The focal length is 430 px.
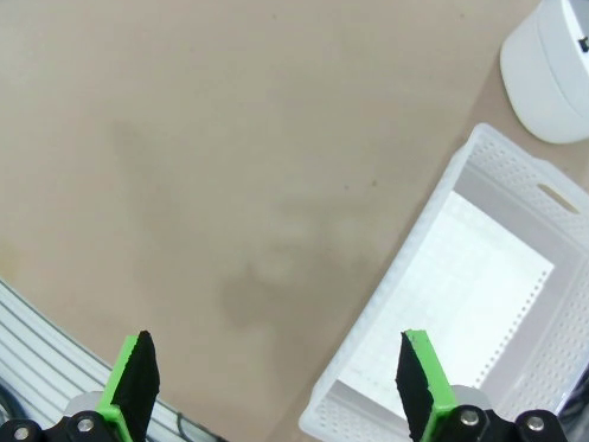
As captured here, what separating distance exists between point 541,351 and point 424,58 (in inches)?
12.71

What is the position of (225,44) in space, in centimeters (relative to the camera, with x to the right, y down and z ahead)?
(-6.8, -17.7, 40.4)

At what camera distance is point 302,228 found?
39.8cm

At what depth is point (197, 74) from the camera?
404mm

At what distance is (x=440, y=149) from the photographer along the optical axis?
39.7 cm

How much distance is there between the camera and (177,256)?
400 millimetres

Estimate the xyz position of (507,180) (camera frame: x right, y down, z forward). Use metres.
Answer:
(0.200, -0.038, 0.371)

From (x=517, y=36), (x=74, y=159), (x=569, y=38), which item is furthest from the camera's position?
(x=74, y=159)

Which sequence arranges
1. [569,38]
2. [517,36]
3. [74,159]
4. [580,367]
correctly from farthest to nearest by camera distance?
[74,159] > [517,36] > [580,367] > [569,38]

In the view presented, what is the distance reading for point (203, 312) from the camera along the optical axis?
39.9 centimetres

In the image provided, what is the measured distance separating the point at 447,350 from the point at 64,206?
1.350 ft

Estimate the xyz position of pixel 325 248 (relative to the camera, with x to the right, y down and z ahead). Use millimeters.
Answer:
(28, 25, 397)

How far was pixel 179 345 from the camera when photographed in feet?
1.307

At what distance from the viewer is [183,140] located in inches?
15.86

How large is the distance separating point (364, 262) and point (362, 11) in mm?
252

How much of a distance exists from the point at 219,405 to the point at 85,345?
6.02 inches

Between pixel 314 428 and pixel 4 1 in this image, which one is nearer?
pixel 314 428

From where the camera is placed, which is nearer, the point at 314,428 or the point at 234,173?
the point at 314,428

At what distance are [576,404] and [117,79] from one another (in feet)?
5.535

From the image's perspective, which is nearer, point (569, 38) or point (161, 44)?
point (569, 38)

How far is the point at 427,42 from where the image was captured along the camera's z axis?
0.400 m

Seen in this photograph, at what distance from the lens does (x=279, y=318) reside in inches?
15.62

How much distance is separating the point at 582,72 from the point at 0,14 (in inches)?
24.83
